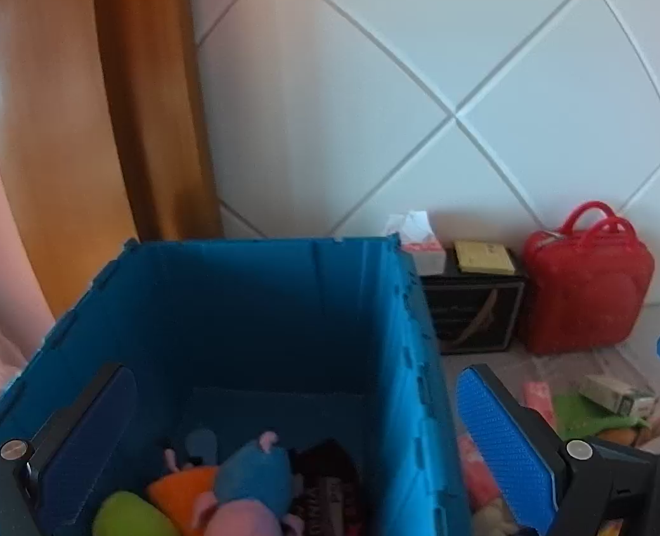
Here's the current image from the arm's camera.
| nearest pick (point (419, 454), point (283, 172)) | point (419, 454) |
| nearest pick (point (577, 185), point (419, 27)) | point (419, 27) |
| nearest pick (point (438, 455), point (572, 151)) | point (438, 455) |
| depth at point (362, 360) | 626 mm |
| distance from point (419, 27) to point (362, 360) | 558 mm |
